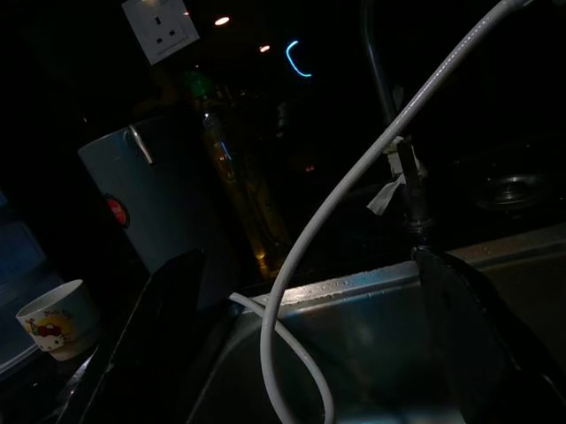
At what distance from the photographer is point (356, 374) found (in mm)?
423

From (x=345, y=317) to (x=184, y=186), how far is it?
24.7cm

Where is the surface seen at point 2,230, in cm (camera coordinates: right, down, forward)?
(-42.5, 4.2, 53.7)

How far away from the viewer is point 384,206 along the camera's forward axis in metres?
0.42

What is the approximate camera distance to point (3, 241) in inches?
20.92

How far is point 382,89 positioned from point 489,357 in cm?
37.6

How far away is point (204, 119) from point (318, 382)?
12.40 inches

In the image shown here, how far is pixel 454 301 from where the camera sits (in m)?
0.08

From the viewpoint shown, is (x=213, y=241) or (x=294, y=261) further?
(x=213, y=241)

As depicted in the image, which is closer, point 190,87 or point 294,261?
point 294,261

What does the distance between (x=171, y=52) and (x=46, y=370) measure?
44.5 centimetres

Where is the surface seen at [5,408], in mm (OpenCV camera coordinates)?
(-321, 238, 411)

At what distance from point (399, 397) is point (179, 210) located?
1.139 ft

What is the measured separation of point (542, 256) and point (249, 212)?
322 millimetres

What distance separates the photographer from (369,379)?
0.42 metres

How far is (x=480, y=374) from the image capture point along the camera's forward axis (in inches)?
2.84

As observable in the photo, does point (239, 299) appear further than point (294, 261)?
Yes

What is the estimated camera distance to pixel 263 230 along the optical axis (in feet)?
1.52

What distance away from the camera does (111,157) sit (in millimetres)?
399

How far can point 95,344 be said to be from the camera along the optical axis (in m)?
0.49

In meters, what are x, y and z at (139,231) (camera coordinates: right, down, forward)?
(-0.176, 0.035, 0.433)
